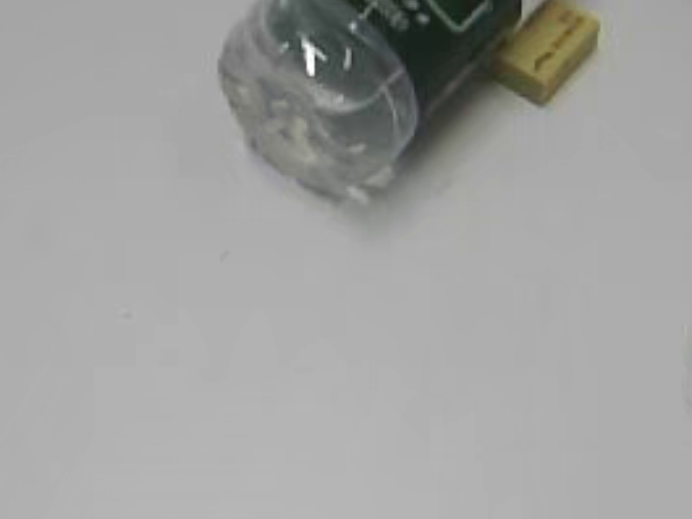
### Once the photo is flipped top to bottom, which side of the frame holds the yellow eraser, left or right?
Right.

### If you pull the yellow eraser toward the centre of the photo, on which side of it are you, left or right?
Left.

